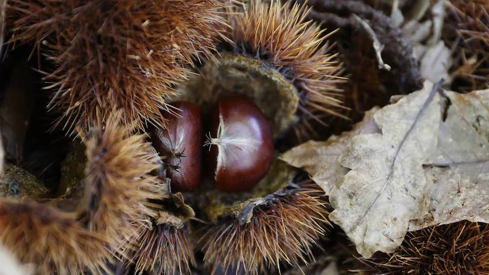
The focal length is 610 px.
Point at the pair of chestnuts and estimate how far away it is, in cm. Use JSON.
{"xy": [220, 147], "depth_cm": 16.9}
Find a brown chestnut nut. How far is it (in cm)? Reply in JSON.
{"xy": [239, 144], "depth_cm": 17.1}
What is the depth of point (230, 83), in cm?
19.2
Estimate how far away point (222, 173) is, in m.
0.173
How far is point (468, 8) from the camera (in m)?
0.198
